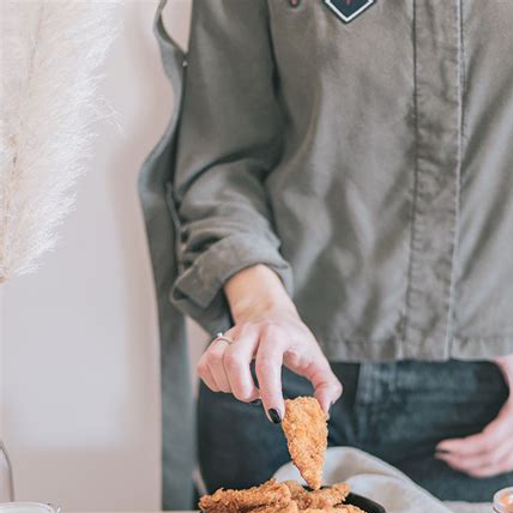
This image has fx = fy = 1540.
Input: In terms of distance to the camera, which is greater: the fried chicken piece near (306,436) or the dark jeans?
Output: dark jeans
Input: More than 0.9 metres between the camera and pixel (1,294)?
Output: yes
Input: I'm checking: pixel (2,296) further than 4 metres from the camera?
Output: no
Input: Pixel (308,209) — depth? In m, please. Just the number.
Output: 1.68
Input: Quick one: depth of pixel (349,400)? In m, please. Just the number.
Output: 1.72
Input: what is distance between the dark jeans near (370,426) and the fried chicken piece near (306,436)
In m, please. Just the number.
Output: 0.33
